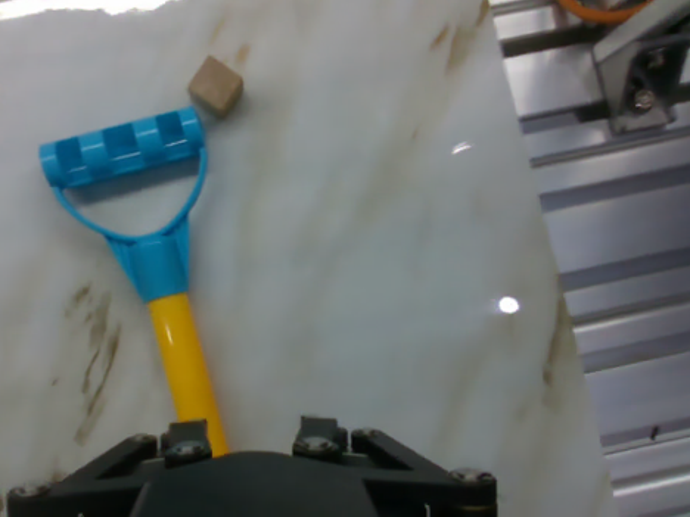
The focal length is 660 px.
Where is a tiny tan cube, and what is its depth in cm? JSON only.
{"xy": [215, 87], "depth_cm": 31.2}
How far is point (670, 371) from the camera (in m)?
0.32
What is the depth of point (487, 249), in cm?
32.3
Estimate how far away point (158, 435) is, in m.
0.32
